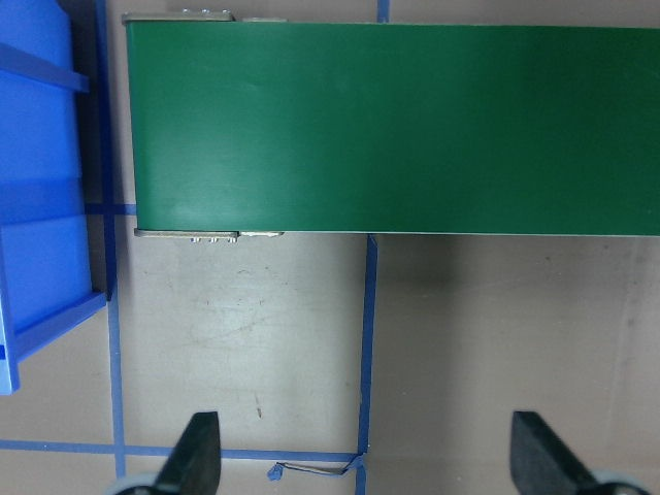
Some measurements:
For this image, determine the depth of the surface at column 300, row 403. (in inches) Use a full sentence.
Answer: Measured from the camera, the surface at column 300, row 403 is 18.3 in away.
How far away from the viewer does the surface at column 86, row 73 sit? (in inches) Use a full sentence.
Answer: The range from the camera to the surface at column 86, row 73 is 16.3 in.
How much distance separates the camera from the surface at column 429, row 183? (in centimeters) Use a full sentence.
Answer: In this image, the depth of the surface at column 429, row 183 is roughly 36.1 cm.
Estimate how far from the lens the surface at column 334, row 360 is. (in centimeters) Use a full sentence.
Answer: Relative to the camera, the surface at column 334, row 360 sits at a depth of 45.7 cm.
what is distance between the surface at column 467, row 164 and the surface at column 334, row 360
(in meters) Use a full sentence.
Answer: The 3D distance between the surface at column 467, row 164 and the surface at column 334, row 360 comes to 0.220 m.
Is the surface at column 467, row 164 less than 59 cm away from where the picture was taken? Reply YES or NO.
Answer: YES
